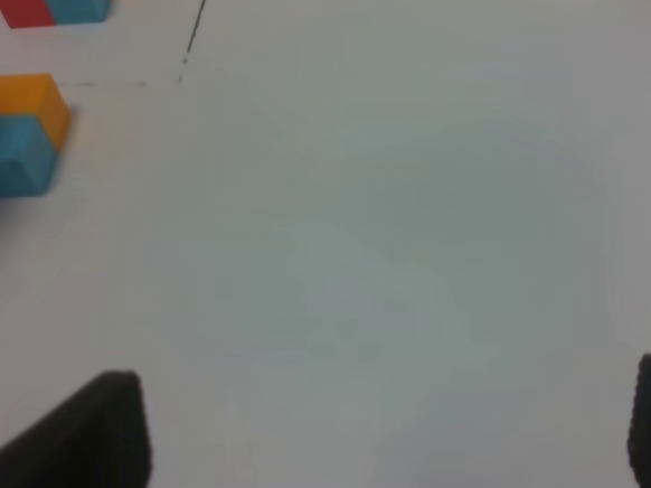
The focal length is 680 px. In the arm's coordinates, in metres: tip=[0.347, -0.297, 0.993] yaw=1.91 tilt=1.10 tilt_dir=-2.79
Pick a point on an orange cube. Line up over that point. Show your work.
Orange cube: at (32, 99)
Going straight down, the gripper lands: below the picture
Gap right in the picture ≈ -0.197 m
Gap up in the picture ≈ 0.281 m
Picture right, in the arm's axes = (cos(yaw), sin(yaw)) = (cos(1.91), sin(1.91)) = (-0.333, 0.943)
Picture up, in the arm's axes = (-sin(yaw), cos(yaw)) = (-0.943, -0.333)
Move = gap right × picture right + gap up × picture up = -0.197 × (-0.333, 0.943) + 0.281 × (-0.943, -0.333) = (-0.199, -0.279) m
New position = tip + move = (0.347, -0.297) + (-0.199, -0.279) = (0.148, -0.576) m
Length of the move = √((-0.199)² + (-0.279)²) = 0.343 m
Lined up already (within 0.02 m)? 0.343 ≥ 0.02, so no
